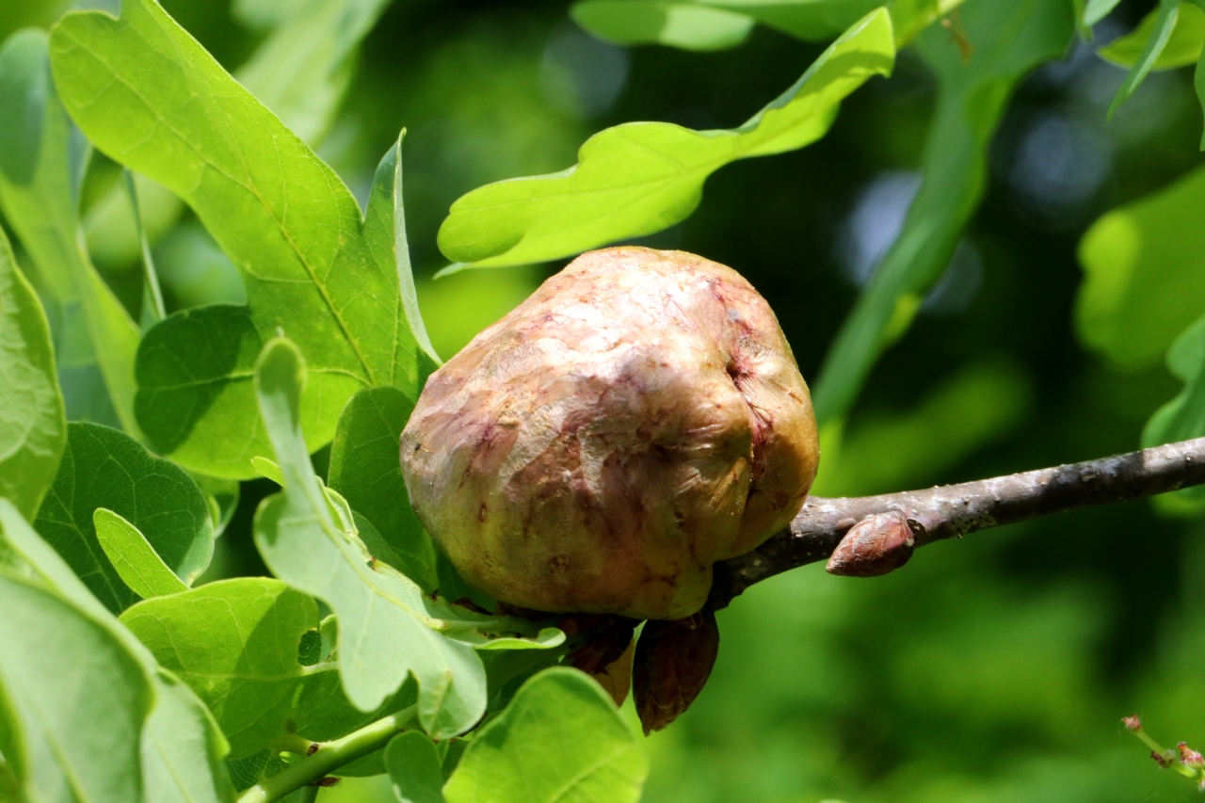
The camera is separated from the lateral bud on branch by 13 centimeters.
The young oak leaf at column 652, row 168 appears at a camera distance of 14 centimeters.
The brown bud scale at column 672, row 666 sits 13 centimeters from the camera.
The camera depth at the spot at pixel column 99, row 101 is 13 centimeters.
The camera is separated from the twig at column 331, row 756 by 12 centimeters.
For the spot at pixel column 495, row 486 versus the spot at pixel column 941, row 203, the deeper object is the spot at pixel column 941, row 203.
From the viewpoint of this photo, the spot at pixel column 585, row 313 is 12 centimeters away.
The estimated distance from the brown bud scale at column 672, row 666 to the young oak leaf at column 652, row 168 is 4 centimeters.
